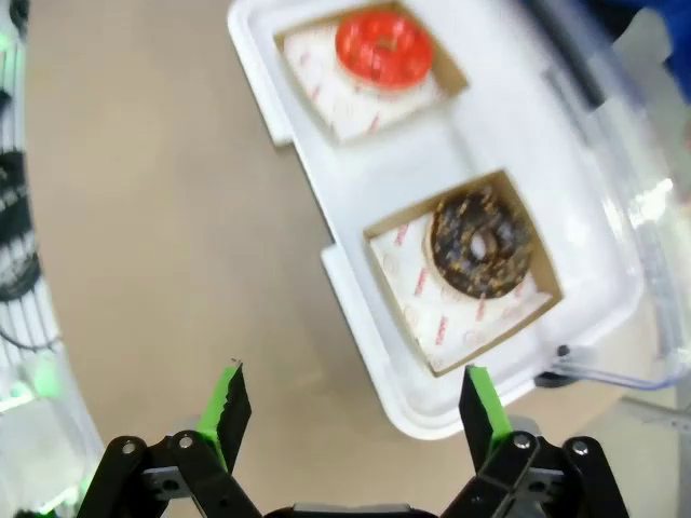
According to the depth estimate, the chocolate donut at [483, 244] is 303 mm from the camera.
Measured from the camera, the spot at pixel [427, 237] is 325 mm away.
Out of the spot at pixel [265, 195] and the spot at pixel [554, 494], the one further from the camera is the spot at pixel [265, 195].
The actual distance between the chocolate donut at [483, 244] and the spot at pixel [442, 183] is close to 70 mm.
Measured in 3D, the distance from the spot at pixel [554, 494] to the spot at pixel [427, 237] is 259 mm.
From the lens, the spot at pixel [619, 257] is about 354 mm away.
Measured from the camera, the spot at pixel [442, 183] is 337 mm away.
